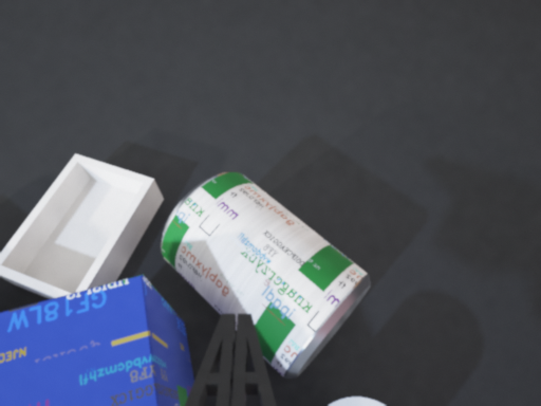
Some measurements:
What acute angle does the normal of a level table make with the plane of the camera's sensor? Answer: 60°.
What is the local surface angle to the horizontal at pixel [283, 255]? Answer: 5°.
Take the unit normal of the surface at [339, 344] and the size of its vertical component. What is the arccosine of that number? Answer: 0°.
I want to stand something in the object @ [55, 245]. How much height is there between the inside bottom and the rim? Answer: 0.9 in.
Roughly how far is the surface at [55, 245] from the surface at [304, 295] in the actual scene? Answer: 7.7 in.
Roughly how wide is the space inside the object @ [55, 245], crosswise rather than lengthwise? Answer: 2.2 in.
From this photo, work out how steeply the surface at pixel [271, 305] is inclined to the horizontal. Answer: 32°.
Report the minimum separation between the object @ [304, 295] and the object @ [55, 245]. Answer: 1.5 in.
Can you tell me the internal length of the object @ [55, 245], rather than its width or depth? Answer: 3.4 in.
